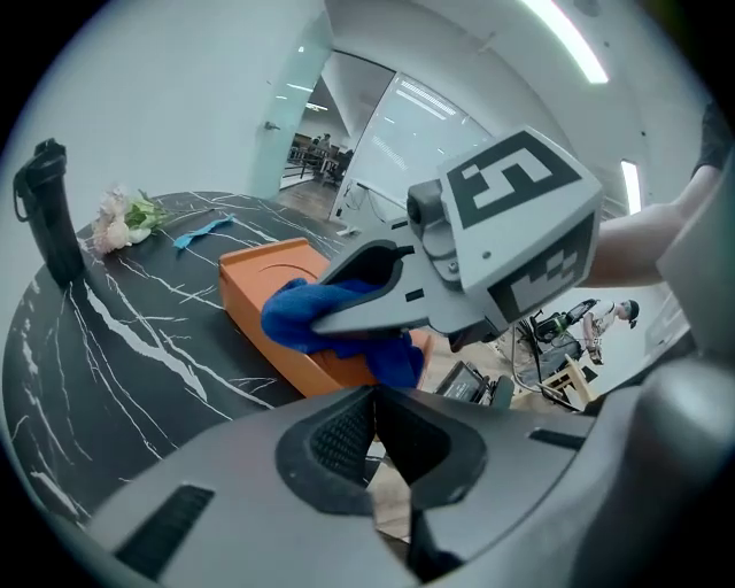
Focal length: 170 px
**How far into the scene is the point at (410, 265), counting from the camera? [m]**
0.125 m.

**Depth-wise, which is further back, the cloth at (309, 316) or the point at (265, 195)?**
The point at (265, 195).

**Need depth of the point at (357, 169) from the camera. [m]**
2.152 m.

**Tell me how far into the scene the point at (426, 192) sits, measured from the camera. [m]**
0.107 m.

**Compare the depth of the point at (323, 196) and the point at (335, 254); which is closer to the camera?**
The point at (335, 254).

